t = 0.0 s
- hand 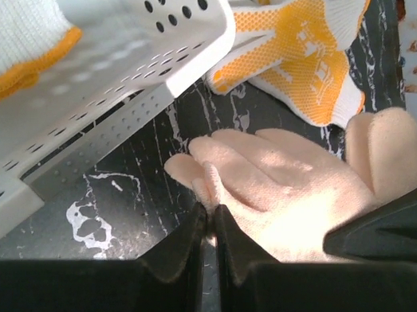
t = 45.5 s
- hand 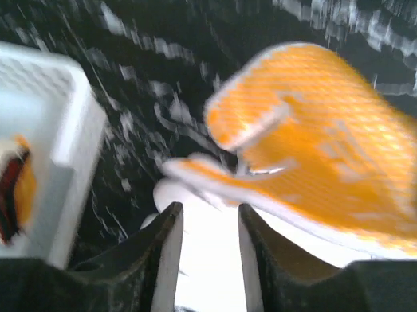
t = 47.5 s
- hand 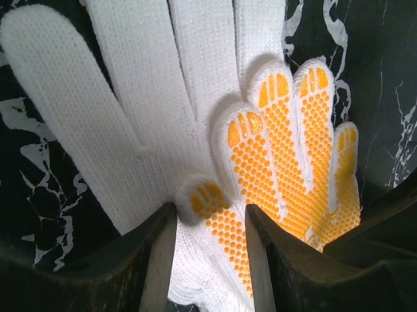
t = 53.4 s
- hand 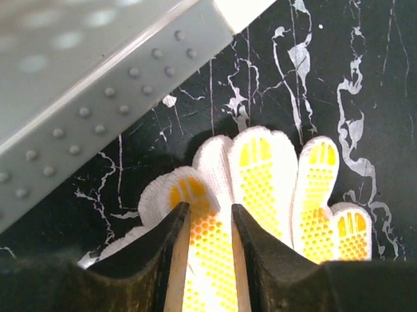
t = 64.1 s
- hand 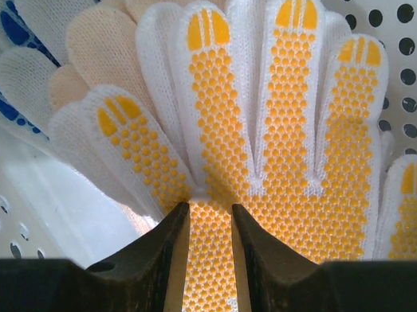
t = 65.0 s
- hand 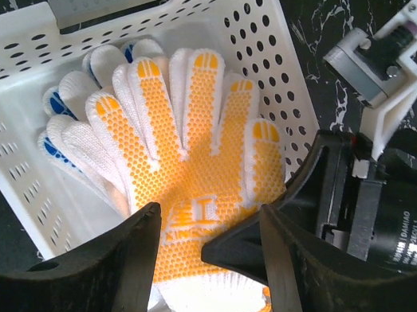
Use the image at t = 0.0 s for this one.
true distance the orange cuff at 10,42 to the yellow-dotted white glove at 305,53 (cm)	26.2
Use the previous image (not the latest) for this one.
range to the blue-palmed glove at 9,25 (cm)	12.9
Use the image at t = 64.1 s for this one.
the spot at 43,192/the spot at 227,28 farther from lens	spot at 43,192
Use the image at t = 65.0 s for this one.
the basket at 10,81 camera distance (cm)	22.3
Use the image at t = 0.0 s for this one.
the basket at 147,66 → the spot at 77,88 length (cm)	4.9
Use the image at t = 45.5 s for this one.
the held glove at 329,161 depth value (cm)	13.1
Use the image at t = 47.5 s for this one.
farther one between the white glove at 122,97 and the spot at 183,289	spot at 183,289
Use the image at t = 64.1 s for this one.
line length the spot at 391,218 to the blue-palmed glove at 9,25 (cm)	18.2
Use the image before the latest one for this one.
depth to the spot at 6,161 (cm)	14.4
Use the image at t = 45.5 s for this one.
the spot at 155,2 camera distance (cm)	29.9
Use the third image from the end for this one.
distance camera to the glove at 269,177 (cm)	16.5
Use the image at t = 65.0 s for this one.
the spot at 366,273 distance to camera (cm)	6.4
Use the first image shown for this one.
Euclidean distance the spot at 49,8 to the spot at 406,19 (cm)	61.7
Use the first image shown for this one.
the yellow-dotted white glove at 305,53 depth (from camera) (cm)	32.5
